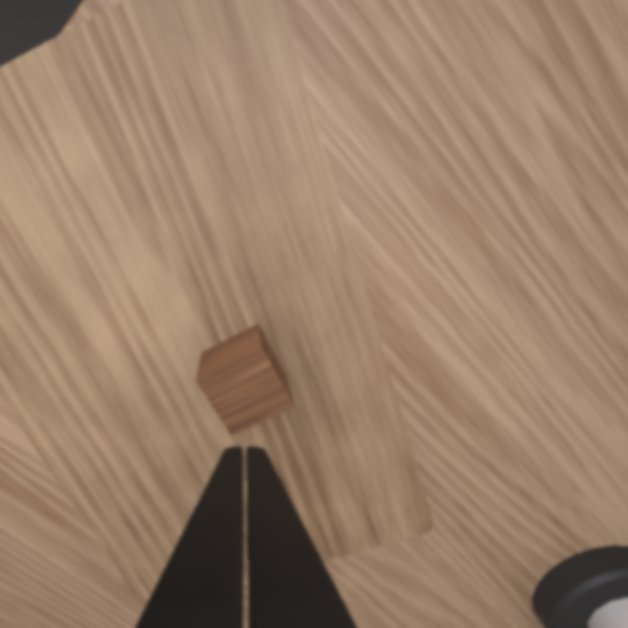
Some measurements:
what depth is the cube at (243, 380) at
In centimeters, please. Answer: It's 18.6 centimeters away.
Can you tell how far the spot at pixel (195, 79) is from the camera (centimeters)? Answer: Close to 17.9 centimeters.
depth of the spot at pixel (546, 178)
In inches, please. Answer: I'd say 8.9 inches.
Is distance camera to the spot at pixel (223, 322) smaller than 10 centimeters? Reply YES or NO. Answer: NO
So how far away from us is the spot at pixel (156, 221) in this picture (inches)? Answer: Somewhere near 7.5 inches.
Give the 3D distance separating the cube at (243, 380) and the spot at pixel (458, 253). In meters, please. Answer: Around 0.128 meters, point to point.
